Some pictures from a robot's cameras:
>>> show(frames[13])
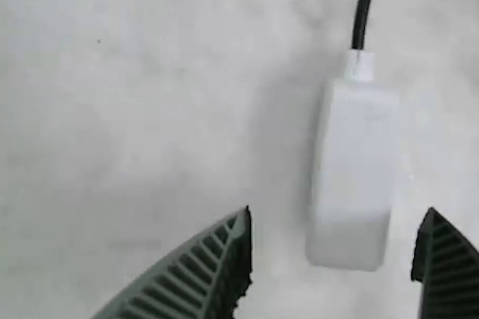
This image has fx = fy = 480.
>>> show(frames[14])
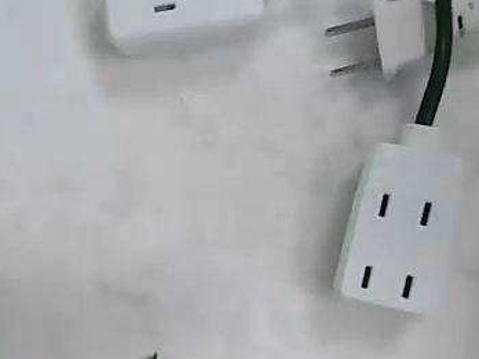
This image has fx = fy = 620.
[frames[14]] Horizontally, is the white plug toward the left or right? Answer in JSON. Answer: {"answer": "right"}
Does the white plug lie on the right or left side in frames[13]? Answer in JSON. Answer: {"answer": "right"}
